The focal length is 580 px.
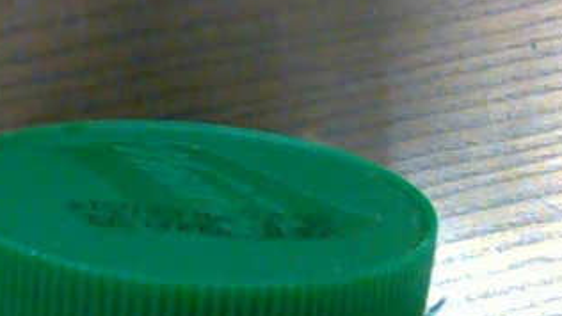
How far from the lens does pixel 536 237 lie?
13.9 centimetres

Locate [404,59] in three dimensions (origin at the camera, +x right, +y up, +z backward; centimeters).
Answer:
(2.4, 2.0, -11.9)

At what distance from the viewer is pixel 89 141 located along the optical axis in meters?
0.098

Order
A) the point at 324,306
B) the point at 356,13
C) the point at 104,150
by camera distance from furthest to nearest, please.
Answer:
the point at 356,13 → the point at 104,150 → the point at 324,306

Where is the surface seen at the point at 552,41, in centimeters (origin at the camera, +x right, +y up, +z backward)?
(5.5, 2.4, -12.6)

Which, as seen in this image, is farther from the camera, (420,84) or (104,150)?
(420,84)

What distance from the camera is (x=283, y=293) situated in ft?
0.211

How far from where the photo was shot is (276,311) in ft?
0.210

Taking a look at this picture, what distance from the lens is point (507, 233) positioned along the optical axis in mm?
137

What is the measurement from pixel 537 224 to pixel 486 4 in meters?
0.052

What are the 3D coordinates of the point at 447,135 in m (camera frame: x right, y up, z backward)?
(0.034, 0.005, -0.126)

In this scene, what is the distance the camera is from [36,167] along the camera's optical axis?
0.274ft

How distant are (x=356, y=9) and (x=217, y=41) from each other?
28 mm

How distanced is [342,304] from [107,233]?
29 mm

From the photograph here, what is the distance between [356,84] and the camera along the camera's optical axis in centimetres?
11.8

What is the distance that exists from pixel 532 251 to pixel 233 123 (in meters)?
0.076

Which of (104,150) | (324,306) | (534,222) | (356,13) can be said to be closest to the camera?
(324,306)

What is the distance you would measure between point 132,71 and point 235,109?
0.021 m

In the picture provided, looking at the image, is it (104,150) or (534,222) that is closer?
(104,150)

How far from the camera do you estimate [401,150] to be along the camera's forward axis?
0.125m

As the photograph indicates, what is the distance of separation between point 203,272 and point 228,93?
0.055m

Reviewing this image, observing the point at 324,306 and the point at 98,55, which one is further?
the point at 98,55

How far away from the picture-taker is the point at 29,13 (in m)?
0.099
